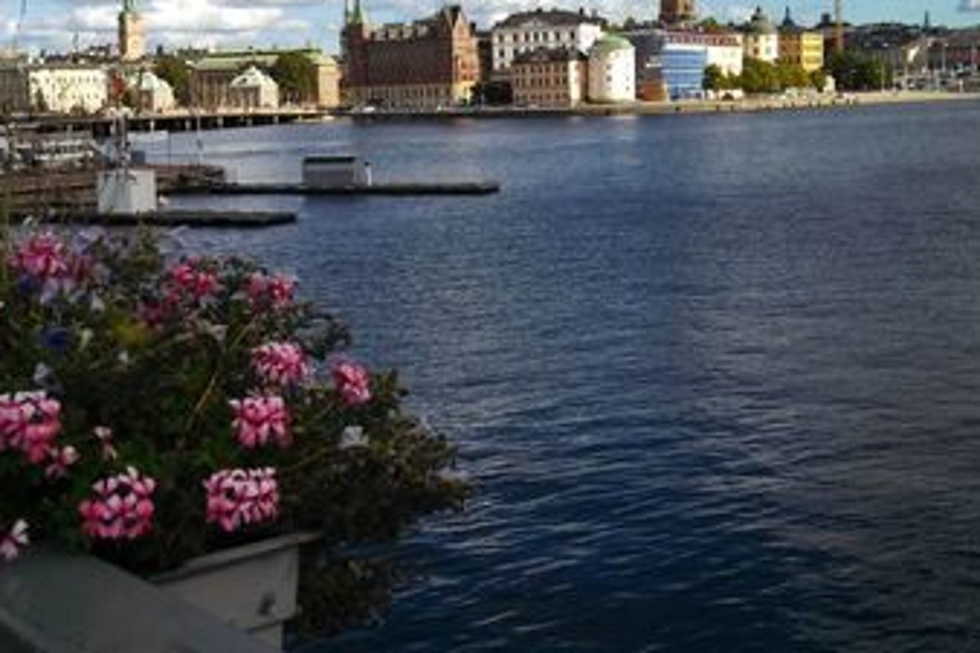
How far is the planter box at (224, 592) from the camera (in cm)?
333.8
